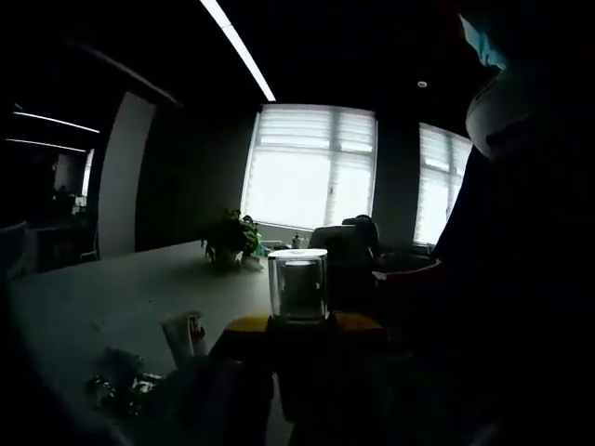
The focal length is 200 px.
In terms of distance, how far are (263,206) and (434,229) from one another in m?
2.46

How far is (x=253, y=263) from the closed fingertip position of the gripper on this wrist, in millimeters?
1091

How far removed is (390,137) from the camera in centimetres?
231.8

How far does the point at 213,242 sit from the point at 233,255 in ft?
0.47

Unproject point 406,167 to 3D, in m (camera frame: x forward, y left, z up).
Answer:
(2.303, -1.430, 0.747)

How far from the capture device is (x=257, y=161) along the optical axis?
2.66 meters

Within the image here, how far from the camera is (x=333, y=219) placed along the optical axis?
253.8 cm

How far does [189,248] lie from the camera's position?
133.7 centimetres

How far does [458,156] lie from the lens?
2.17 metres

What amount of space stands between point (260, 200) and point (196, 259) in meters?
1.66

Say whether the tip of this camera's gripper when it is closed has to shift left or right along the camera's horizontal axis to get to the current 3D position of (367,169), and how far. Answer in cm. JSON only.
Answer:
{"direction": "right", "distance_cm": 88.9}

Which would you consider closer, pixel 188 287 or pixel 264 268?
pixel 188 287

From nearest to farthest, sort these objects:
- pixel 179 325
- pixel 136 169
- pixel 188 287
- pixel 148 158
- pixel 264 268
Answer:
pixel 179 325, pixel 188 287, pixel 264 268, pixel 136 169, pixel 148 158

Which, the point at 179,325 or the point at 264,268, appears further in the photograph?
the point at 264,268

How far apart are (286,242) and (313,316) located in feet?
8.18

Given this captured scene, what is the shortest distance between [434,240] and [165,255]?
3.05m

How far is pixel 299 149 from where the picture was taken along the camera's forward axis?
8.410 ft

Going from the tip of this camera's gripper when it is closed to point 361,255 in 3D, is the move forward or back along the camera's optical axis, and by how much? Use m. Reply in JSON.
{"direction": "forward", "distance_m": 0.085}

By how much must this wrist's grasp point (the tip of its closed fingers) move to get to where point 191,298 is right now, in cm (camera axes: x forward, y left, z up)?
(52.1, 43.2, -24.9)

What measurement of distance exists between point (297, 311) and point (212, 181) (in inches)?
114.38

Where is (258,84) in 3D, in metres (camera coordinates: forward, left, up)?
(1.815, 0.486, 1.605)

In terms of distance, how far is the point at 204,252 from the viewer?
1.32 metres

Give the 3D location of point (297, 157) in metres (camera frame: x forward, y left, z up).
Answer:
(2.574, 0.053, 0.893)

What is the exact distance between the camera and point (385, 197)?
7.754 feet

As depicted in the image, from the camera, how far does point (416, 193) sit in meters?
2.29

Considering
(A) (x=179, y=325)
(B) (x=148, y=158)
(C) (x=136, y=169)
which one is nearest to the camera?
(A) (x=179, y=325)

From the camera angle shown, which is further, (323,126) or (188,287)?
(323,126)
